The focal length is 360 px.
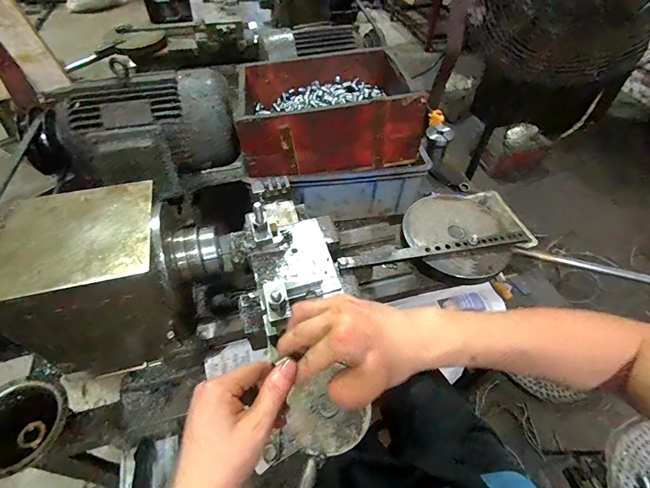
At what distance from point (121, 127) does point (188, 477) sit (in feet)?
1.875

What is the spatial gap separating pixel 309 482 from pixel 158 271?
0.286 meters

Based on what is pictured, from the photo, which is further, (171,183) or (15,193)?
(15,193)

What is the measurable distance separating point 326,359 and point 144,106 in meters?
0.588

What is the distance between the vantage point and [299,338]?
29.5 cm

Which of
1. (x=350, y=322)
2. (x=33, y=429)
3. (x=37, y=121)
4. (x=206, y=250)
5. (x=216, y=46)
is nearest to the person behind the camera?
(x=350, y=322)

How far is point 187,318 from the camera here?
51.2 centimetres

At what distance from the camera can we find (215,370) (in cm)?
59.7

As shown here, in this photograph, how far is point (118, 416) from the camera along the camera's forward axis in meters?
0.577

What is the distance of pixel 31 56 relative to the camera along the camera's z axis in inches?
29.01

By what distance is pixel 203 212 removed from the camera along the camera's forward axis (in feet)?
2.251

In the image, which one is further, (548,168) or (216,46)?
(548,168)

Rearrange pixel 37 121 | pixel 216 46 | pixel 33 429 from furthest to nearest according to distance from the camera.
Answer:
pixel 216 46, pixel 37 121, pixel 33 429

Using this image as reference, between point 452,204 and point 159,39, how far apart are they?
1115mm

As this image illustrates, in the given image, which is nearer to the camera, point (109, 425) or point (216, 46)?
point (109, 425)

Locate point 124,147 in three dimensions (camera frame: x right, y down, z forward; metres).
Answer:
(-0.342, -0.164, 0.607)

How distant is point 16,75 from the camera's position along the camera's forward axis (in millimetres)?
754

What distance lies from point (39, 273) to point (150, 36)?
3.707 ft

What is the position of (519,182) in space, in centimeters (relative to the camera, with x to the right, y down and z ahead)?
(115.0, -36.3, 210.0)

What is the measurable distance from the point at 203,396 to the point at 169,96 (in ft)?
1.888

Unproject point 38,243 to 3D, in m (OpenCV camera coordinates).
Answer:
(-0.327, -0.001, 0.406)

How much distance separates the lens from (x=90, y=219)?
0.428 m

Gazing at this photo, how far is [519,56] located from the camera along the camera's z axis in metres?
2.097
